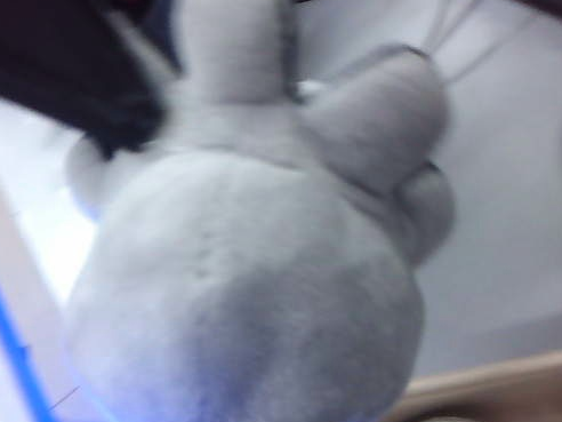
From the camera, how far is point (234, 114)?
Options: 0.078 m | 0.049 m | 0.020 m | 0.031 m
0.078 m
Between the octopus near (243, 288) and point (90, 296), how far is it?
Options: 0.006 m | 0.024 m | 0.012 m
0.024 m
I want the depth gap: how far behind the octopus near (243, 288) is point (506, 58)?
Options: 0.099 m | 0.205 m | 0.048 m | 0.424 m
0.205 m
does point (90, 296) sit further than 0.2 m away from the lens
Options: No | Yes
No
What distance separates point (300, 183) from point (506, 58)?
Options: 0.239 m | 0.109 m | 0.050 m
0.239 m
